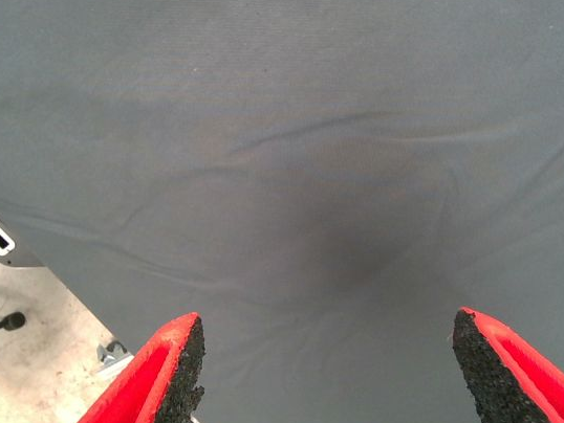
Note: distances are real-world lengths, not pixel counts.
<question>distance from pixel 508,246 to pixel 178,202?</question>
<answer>~243 mm.</answer>
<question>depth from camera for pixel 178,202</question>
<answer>~296 mm.</answer>
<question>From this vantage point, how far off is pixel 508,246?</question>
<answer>~290 mm.</answer>
